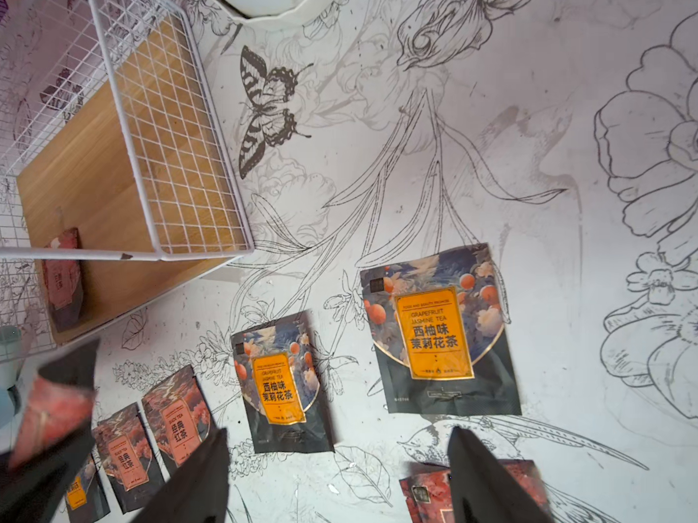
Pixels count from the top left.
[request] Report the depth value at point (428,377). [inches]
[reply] around 8.1 in
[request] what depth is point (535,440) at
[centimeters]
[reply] around 18.7 cm
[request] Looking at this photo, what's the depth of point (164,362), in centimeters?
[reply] around 30.8 cm
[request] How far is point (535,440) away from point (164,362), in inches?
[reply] around 12.0 in
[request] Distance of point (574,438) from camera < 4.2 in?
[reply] no
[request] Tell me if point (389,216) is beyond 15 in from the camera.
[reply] no
